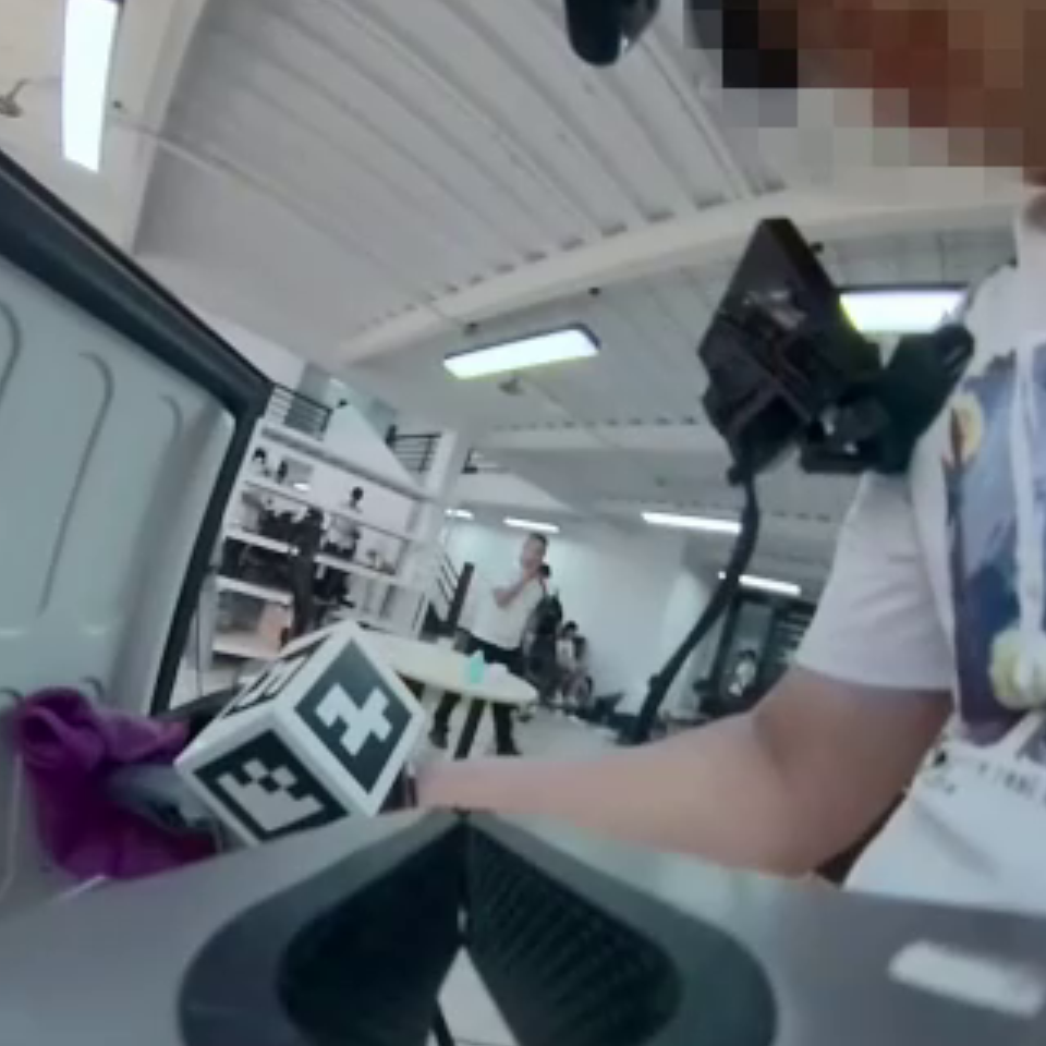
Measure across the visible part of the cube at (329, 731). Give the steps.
Physical size: about 10.1 cm
Opposite edges: (234, 827), (391, 670)
Apparent size = sqrt((391 - 234)^2 + (827 - 670)^2) = 222 px
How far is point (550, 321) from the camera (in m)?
2.682
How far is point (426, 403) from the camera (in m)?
4.043
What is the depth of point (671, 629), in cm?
403.9
